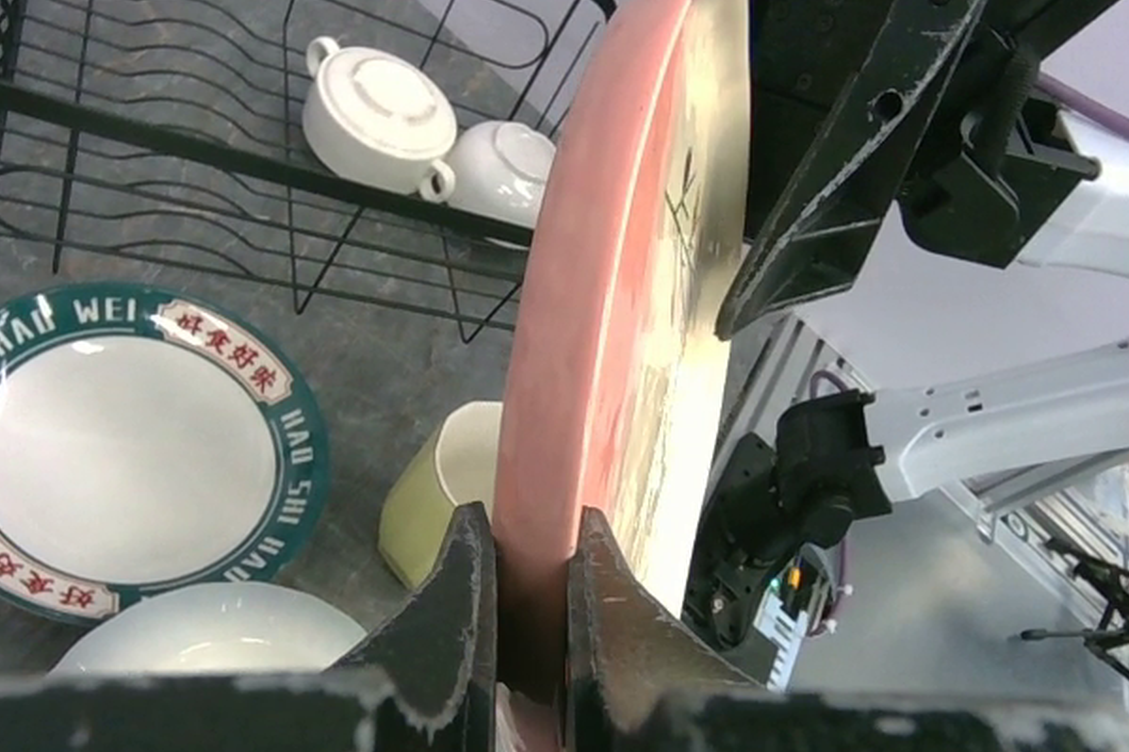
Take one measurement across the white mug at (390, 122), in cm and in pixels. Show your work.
Real span ≈ 10.8 cm
Edges: (306, 101), (455, 138)
Apparent span = √((455 - 306)² + (138 - 101)²) = 154 px
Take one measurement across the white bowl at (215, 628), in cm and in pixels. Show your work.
Real span ≈ 12.1 cm
Edges: (92, 630), (358, 624)
Apparent span = √((358 - 92)² + (630 - 624)²) = 266 px
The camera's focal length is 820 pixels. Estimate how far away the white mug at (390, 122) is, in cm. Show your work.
Depth = focal length × real span / apparent span = 820 × 10.8 / 154 = 57.5 cm
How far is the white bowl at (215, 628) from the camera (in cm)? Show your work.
Depth = focal length × real span / apparent span = 820 × 12.1 / 266 = 37.3 cm
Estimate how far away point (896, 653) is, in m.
0.68
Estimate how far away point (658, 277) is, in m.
0.18
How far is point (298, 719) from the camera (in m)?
0.03
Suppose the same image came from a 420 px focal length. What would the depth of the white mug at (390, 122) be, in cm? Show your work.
Depth = focal length × real span / apparent span = 420 × 10.8 / 154 = 29.5 cm
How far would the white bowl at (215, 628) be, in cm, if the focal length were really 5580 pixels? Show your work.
Depth = focal length × real span / apparent span = 5580 × 12.1 / 266 = 253.8 cm
